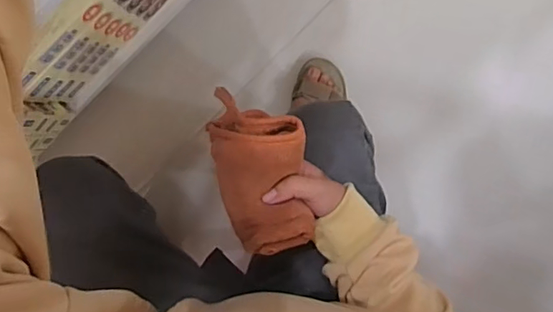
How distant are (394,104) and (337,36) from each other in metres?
0.175

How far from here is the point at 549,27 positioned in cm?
99.4

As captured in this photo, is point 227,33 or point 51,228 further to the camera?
point 227,33

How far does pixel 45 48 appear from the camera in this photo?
0.688 m

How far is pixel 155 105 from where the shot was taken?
3.669ft

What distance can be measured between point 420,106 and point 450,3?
20.0 centimetres

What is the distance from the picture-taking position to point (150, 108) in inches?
44.10

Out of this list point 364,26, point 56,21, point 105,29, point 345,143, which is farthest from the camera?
point 364,26

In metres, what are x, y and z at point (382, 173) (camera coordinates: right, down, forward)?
(0.213, 0.035, 1.038)

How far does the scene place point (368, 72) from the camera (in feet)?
3.386

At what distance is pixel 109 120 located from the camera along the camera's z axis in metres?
1.104

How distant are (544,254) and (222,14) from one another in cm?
82.3

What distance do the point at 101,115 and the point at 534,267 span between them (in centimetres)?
96.5

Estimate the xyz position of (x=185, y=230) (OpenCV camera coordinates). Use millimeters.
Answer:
(-186, 152, 1033)

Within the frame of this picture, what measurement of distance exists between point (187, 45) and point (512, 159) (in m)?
0.714

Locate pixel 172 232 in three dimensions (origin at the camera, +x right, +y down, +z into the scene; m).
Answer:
(-0.216, 0.158, 1.052)

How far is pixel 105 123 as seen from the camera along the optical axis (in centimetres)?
110.5

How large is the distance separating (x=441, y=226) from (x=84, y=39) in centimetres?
74.2

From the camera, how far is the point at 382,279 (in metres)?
0.501

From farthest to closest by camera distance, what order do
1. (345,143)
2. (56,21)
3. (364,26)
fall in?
(364,26)
(56,21)
(345,143)

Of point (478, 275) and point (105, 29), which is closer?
point (105, 29)

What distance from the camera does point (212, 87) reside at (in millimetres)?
1091
